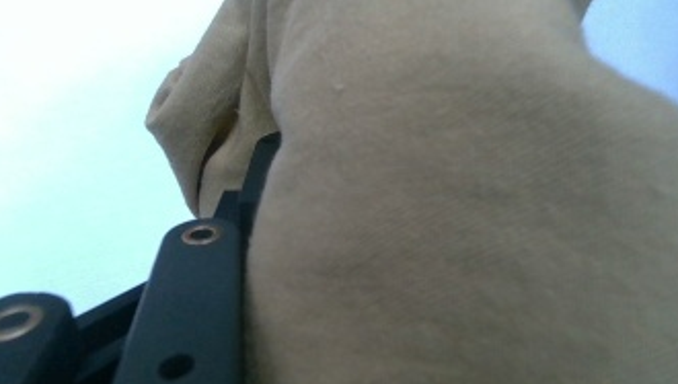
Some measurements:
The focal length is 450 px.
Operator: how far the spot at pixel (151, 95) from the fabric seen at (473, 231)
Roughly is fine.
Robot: 24 centimetres
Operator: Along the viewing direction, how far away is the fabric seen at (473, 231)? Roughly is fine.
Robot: 6 centimetres
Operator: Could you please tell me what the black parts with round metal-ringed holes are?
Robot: They appear to be linkages of the robot's gripper.
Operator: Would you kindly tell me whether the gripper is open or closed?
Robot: It's hard to tell.
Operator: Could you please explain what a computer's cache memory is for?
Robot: It keeps frequently used data close to the processor so that it can be accessed more quickly.
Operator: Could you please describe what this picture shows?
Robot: A close-up view shows a large piece of tan fabric beside the black jointed parts of a gripper, against a pale, bluish-white background.
